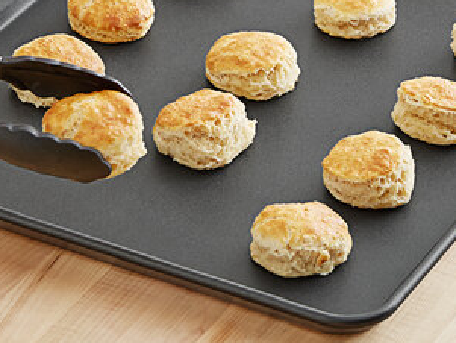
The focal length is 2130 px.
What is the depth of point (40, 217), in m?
1.567
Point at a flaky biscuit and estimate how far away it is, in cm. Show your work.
Position in the image: (203, 129)
Opposite edges: (153, 134), (255, 125)
Span in pixels = √((255 - 153)² + (134 - 125)²) = 102 px
Physical span ≈ 7.7 cm
Distance from the camera = focal length × physical span / span in pixels = 2130 × 7.7 / 102 = 160.8 cm
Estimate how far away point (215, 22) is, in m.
1.755
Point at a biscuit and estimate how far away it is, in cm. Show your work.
Position in the image: (300, 239)
Opposite edges: (253, 239), (352, 240)
Span in pixels = √((352 - 253)² + (240 - 239)²) = 99 px
Physical span ≈ 7.0 cm
Distance from the camera = focal length × physical span / span in pixels = 2130 × 7.0 / 99 = 150.6 cm
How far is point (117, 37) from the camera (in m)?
1.716
